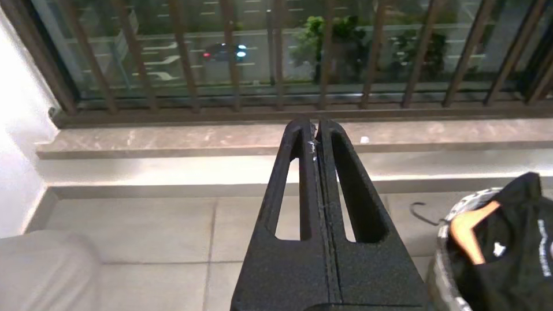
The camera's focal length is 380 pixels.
the black printed garment at [539, 278] depth - 0.783 meters
the point at [7, 85]/the point at [137, 102] farther from lens - The point at [137, 102]
the point at [144, 304] distance from viewpoint - 1.118 meters
Euclidean distance the black printed garment at [539, 278] to the point at [18, 78] - 1.345 meters
the point at [192, 60] → the point at [144, 304] length - 0.717 meters
d(the point at [478, 69], the point at [7, 85]) - 1.295 meters
the point at [18, 78] z distance from camera - 1.020 meters
